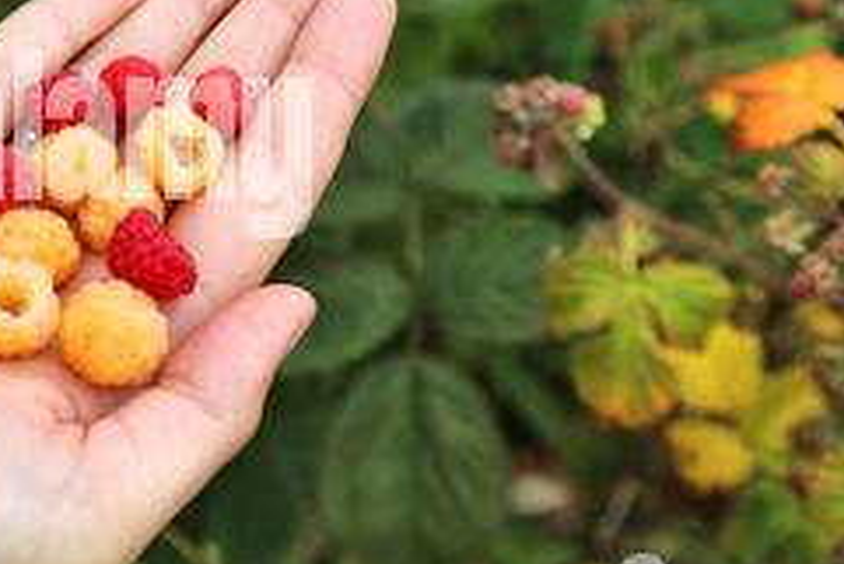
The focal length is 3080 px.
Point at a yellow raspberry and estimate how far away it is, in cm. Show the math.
Position in the image: (113, 334)
Endpoints: (68, 299), (159, 366)
Apparent span = √((159 - 68)² + (366 - 299)²) = 113 px
Actual span ≈ 2.0 cm
Depth = focal length · actual span / apparent span = 3080 · 2.0 / 113 = 54.5 cm
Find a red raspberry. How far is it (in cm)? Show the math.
Position in the image: (152, 257)
Endpoints: (117, 229), (187, 292)
Apparent span = √((187 - 117)² + (292 - 229)²) = 94 px
Actual span ≈ 1.7 cm
Depth = focal length · actual span / apparent span = 3080 · 1.7 / 94 = 55.7 cm
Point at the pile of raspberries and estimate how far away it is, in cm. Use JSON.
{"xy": [43, 225], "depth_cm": 58.2}
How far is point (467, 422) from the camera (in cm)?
71.0
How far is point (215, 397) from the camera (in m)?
0.54
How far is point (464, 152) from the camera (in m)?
0.74
